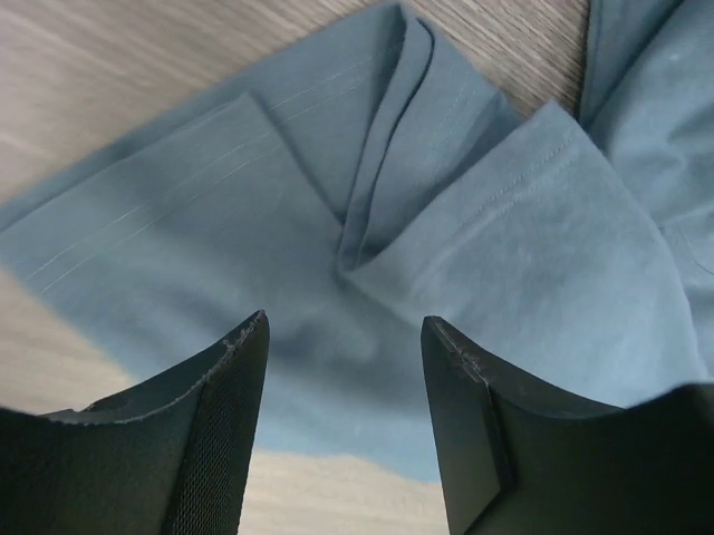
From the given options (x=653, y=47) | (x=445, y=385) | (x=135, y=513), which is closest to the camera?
(x=135, y=513)

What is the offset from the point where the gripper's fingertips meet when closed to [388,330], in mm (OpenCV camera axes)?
(16, 8, 38)

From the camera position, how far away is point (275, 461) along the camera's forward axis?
0.220 m

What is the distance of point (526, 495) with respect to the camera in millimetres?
66

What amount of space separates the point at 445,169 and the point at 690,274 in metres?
0.169

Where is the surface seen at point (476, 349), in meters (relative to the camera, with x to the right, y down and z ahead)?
(0.030, 0.020, 0.110)

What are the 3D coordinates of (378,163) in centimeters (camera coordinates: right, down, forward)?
(0.8, -4.2, 17.4)

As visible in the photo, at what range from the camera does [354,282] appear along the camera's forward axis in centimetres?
18.0

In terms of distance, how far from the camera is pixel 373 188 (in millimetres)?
178

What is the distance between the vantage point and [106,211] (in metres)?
0.155

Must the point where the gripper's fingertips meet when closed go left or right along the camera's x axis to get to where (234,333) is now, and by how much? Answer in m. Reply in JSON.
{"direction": "left", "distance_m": 0.032}

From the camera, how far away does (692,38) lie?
138mm

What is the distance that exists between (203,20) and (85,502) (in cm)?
14.2

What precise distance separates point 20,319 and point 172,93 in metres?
0.102

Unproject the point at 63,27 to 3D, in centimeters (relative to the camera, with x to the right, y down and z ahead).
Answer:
(-9.0, -7.4, 13.2)

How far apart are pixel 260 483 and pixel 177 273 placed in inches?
4.81

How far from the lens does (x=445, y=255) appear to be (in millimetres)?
175

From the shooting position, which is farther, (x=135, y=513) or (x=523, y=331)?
(x=523, y=331)

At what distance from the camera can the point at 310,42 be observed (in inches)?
5.95

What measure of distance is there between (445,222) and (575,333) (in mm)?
71

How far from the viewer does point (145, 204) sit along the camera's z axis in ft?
0.518

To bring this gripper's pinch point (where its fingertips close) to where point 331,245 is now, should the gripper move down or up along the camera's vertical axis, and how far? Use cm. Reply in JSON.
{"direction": "up", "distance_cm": 2.8}

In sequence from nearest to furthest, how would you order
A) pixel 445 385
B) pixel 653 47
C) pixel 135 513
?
pixel 135 513, pixel 445 385, pixel 653 47

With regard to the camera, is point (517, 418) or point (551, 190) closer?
point (517, 418)

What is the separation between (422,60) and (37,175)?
0.141m

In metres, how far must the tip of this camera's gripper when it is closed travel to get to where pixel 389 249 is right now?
0.040

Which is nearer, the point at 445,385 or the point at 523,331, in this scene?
the point at 445,385
